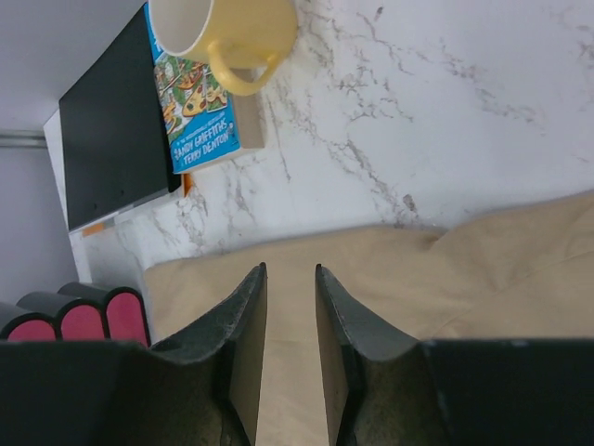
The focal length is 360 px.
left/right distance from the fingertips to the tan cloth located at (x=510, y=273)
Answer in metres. right: 0.141 m
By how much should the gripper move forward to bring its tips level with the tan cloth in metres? 0.044 m
